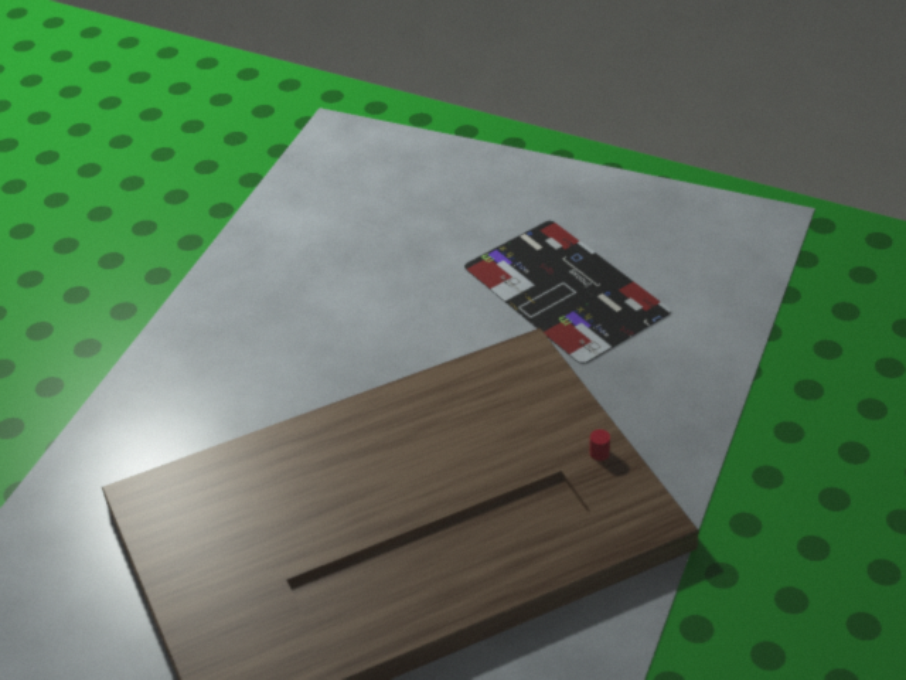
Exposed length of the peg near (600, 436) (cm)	1
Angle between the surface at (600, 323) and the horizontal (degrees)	0
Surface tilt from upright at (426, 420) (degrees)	90
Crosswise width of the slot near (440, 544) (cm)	2
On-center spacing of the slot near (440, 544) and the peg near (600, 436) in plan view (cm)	8
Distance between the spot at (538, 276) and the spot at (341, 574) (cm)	19
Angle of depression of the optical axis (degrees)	43
